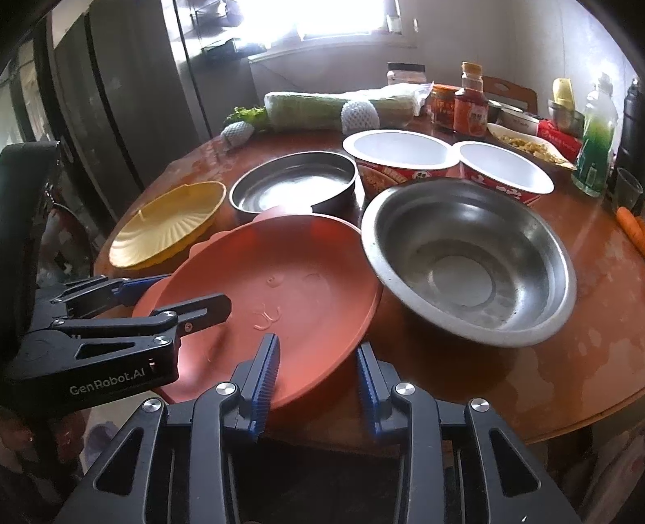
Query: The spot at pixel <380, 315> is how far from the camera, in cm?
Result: 15.2 cm or so.
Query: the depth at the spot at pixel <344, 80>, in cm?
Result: It's 112.7 cm away.
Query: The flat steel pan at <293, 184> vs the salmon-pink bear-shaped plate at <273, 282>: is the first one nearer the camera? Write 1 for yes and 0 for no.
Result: 0
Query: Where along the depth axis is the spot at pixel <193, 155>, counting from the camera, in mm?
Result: Maybe 494 mm.
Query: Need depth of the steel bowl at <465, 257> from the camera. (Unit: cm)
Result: Somewhere near 17.3 cm.
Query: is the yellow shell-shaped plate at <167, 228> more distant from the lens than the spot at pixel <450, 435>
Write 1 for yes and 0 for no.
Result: 1
